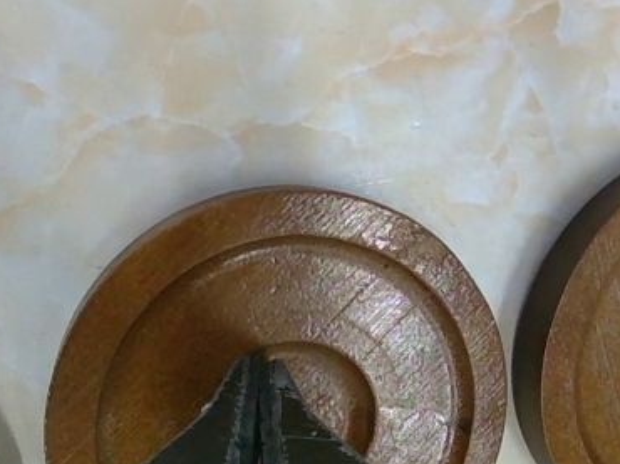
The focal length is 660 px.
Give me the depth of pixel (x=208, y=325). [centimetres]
Pixel (x=208, y=325) sits about 14.2 cm away.
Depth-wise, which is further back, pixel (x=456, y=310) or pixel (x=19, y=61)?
I think pixel (x=456, y=310).
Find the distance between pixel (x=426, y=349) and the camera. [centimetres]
Estimated at 15.5 cm.
